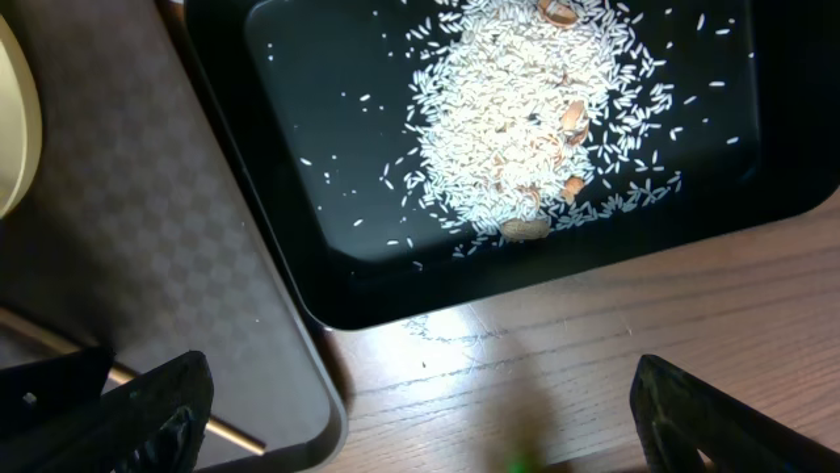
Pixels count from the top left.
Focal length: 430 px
Is the yellow plate at (21, 99) right of the gripper or left of it?

With respect to the fingers, the yellow plate at (21, 99) is located on the left.

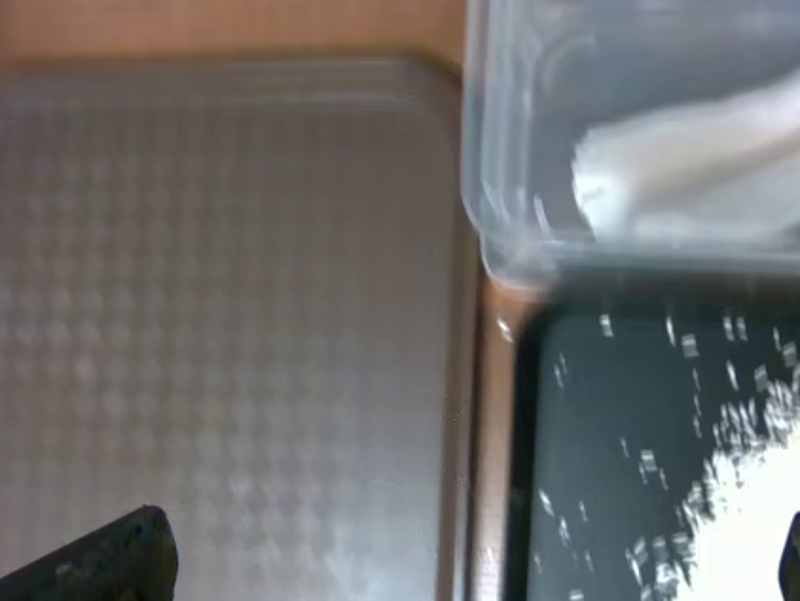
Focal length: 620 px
Is the black tray at (603, 389) right of the gripper or left of it?

With respect to the fingers, the black tray at (603, 389) is located on the right.

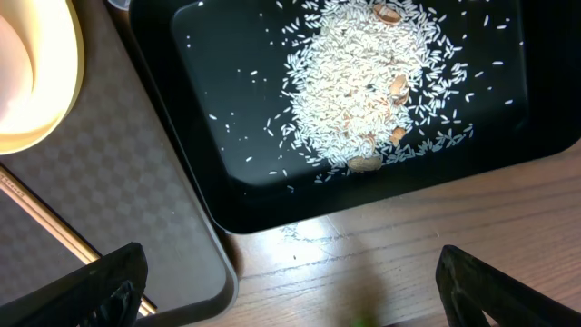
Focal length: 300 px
Is the black tray at (527, 130) right of the gripper or left of it?

With respect to the fingers, the black tray at (527, 130) is located on the right.

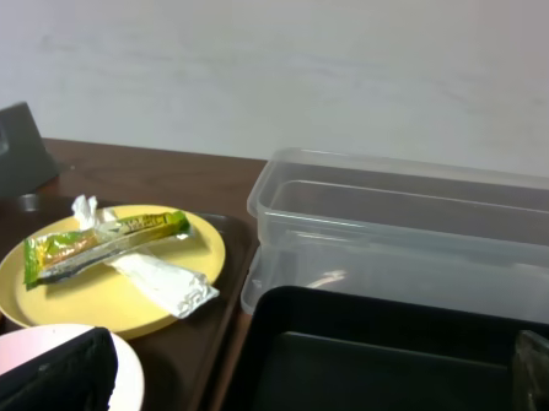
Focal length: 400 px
Is the black tray at (364, 368) right of the gripper or left of it?

With respect to the fingers, the black tray at (364, 368) is located on the right.

